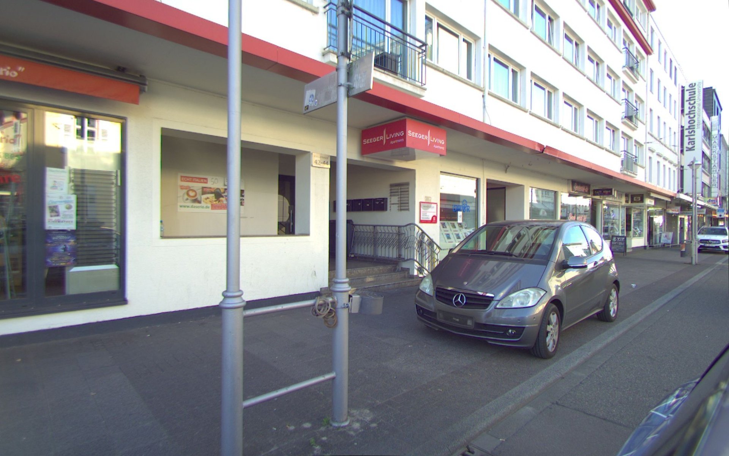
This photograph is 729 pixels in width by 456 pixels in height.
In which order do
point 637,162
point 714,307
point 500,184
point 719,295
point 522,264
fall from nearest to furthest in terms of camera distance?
point 522,264 → point 714,307 → point 719,295 → point 500,184 → point 637,162

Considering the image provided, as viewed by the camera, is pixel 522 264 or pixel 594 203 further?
pixel 594 203

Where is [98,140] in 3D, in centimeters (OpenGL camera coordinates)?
(-342, 105, -494)

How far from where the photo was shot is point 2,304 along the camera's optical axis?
13.9 ft

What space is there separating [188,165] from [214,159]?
541mm

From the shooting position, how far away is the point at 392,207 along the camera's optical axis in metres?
9.63

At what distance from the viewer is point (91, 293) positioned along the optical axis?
479 centimetres

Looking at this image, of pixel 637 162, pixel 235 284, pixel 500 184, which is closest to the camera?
pixel 235 284

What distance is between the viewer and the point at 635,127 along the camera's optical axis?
75.1ft

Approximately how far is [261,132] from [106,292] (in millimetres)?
3156

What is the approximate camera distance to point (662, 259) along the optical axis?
16616 mm

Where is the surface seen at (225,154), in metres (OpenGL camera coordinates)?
(-2.83, 1.41, -7.96)

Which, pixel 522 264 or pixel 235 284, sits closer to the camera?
pixel 522 264

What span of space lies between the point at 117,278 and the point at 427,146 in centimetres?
539

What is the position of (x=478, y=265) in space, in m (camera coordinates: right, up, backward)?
(1.53, -0.51, -4.84)

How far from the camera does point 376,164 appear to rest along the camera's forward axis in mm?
8665

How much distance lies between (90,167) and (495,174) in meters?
10.2

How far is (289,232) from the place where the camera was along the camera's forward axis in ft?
22.4

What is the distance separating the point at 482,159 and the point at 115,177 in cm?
922

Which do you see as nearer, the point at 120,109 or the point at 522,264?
the point at 522,264

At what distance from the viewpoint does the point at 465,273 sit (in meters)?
4.73

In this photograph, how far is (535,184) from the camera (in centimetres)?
1349

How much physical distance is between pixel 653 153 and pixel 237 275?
31.0 metres
